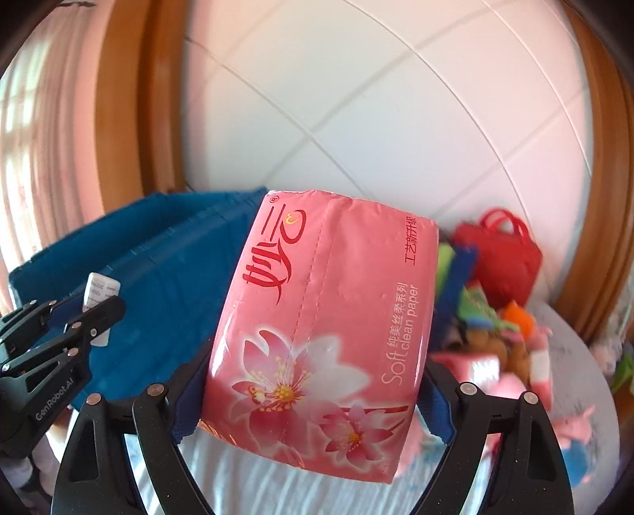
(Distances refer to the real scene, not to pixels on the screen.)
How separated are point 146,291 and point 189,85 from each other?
30.21 inches

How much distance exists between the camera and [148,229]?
0.61 metres

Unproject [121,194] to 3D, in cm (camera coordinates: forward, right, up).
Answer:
(65.9, -69.6, 27.8)

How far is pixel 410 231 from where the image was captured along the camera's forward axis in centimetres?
9.7

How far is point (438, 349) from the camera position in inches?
14.83

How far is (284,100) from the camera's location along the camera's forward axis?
58.4 cm

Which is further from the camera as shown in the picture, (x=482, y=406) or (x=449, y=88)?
(x=449, y=88)

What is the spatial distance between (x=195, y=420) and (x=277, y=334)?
0.158 ft

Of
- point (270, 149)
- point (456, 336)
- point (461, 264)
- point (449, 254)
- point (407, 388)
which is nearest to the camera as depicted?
point (407, 388)

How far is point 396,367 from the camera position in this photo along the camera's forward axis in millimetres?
78

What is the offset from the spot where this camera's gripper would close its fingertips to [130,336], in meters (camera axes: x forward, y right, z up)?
(0.101, -0.223, -0.045)

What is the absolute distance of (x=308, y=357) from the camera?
0.08m

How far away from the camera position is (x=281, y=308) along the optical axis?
0.287 feet

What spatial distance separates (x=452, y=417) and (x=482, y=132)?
77.9cm

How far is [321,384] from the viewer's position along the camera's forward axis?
7.8 cm

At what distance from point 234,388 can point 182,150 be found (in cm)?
82.5

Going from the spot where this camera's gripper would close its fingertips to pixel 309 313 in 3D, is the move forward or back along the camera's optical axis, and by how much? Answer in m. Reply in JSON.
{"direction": "back", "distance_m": 0.043}

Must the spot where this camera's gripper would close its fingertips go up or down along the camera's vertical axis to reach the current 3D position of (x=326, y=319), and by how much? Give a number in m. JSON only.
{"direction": "up", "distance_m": 0.019}

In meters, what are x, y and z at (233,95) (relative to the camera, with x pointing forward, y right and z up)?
(0.591, -0.244, 0.545)

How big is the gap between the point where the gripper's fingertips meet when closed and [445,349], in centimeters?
37.6

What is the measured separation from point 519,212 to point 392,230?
0.83 meters

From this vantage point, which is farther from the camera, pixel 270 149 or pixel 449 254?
pixel 270 149

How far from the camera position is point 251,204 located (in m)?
0.49

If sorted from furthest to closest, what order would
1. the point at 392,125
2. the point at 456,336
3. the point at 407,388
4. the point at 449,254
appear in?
the point at 392,125, the point at 449,254, the point at 456,336, the point at 407,388

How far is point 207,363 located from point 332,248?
2.68 inches

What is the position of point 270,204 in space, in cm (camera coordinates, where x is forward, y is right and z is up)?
(10.5, -1.9, 2.9)
